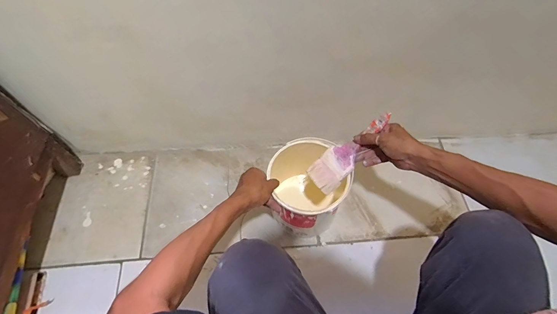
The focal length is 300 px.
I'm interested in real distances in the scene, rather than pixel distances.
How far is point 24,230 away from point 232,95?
53.8cm

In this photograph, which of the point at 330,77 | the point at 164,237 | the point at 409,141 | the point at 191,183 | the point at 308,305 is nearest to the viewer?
the point at 308,305

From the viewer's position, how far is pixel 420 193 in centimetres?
79.9

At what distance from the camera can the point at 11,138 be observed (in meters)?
0.608

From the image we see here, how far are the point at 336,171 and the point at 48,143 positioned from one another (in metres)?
0.683

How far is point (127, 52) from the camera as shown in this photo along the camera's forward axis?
23.59 inches

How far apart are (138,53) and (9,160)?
13.26 inches

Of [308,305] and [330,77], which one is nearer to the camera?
[308,305]

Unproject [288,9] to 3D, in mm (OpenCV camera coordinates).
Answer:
(18, -269, 546)

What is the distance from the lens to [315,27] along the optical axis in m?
0.561

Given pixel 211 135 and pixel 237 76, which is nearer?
pixel 237 76

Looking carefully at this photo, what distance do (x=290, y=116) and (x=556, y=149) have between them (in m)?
0.755

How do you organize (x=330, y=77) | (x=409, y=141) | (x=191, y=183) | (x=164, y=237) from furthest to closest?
(x=191, y=183), (x=164, y=237), (x=330, y=77), (x=409, y=141)

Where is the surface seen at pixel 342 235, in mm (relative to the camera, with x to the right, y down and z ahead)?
(161, 196, 749)

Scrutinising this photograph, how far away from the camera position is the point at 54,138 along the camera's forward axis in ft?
2.443

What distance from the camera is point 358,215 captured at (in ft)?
2.506

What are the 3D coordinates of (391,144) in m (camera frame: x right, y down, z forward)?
(0.202, -0.021, 0.531)

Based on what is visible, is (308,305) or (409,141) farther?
(409,141)

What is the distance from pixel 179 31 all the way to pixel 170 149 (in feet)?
1.240

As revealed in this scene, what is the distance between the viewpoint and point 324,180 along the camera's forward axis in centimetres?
60.4

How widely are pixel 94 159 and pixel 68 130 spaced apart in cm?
10.9

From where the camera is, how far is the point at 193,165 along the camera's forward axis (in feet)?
2.778

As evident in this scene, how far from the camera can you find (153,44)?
593 millimetres
